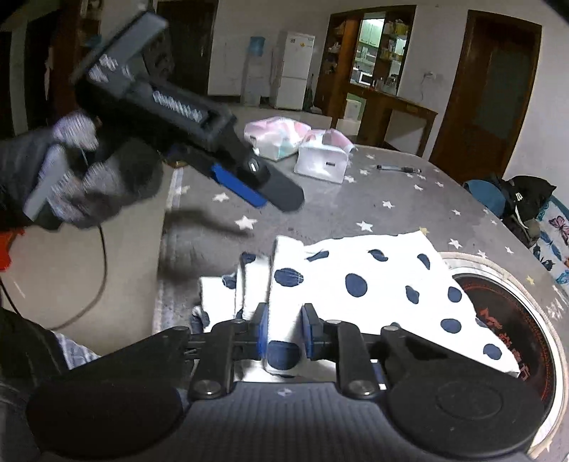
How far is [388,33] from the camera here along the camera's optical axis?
2465 mm

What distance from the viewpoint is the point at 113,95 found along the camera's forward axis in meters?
0.121

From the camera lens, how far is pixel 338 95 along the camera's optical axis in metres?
3.531

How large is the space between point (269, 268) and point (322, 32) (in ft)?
17.009

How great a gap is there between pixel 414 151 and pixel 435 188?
247.9 cm

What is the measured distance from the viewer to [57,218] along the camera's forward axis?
151 mm

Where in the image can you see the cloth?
(370, 274)

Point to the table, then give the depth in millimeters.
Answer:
[356,199], 409 millimeters

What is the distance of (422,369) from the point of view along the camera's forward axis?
2.38 inches

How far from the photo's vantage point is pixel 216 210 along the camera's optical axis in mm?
327

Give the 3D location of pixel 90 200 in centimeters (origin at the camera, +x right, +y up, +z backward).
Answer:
(-13.7, 3.3, -15.1)

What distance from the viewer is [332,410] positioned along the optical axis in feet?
0.162

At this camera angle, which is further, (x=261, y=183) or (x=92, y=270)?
(x=92, y=270)

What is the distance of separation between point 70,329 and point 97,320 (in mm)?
141

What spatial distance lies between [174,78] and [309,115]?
2.426 metres

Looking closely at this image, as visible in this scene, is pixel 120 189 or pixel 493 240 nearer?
pixel 120 189

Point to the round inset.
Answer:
(512, 313)

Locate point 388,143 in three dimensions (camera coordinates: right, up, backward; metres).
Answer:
(1.317, 1.298, -2.941)

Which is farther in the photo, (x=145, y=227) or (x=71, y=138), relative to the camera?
(x=145, y=227)

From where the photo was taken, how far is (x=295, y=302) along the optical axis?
14.5cm
